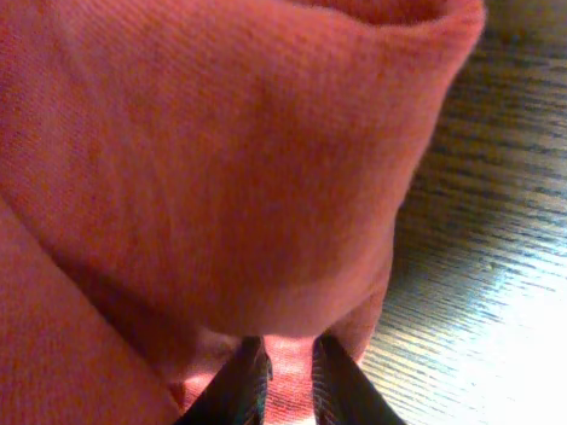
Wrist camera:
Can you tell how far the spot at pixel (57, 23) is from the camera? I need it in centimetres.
8 cm

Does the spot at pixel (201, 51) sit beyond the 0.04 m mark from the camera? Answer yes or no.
Yes

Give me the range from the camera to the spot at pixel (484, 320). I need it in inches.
3 in

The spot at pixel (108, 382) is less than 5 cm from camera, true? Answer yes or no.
No

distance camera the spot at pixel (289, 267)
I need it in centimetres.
8 cm

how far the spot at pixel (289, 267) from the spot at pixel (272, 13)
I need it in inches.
2 in

